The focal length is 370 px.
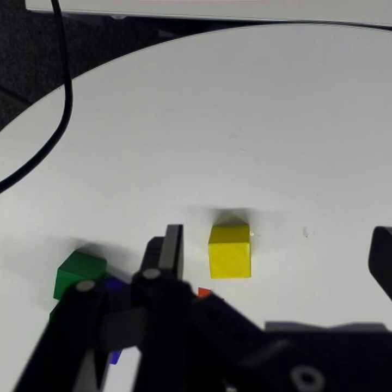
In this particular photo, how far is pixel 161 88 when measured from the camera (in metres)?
0.441

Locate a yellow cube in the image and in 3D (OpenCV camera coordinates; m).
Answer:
(230, 258), at (0.042, 0.076, 0.446)

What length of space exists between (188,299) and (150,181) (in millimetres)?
389

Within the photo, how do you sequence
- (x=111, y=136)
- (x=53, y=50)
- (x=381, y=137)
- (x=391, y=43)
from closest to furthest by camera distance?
(x=391, y=43)
(x=381, y=137)
(x=111, y=136)
(x=53, y=50)

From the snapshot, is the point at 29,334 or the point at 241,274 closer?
the point at 241,274

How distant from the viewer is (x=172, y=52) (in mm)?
427

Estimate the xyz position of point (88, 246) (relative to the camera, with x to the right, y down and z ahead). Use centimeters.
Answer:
(-15.1, 7.1, 52.8)

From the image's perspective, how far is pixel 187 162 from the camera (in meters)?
0.466

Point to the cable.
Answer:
(45, 148)

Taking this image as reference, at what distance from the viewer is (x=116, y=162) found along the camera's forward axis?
48.0 centimetres

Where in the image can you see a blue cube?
(114, 282)

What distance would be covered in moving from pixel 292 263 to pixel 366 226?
104 millimetres

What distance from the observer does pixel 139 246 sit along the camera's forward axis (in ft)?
1.694

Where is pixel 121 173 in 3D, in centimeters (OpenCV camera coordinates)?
(-9.6, -2.9, 48.4)

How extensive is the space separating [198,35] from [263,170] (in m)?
0.173

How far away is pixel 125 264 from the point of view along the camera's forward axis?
20.84 inches

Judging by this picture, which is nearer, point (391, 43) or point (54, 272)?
point (391, 43)

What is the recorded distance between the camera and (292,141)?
0.440 m

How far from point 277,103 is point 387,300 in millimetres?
301

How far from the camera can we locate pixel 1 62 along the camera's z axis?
1206 millimetres
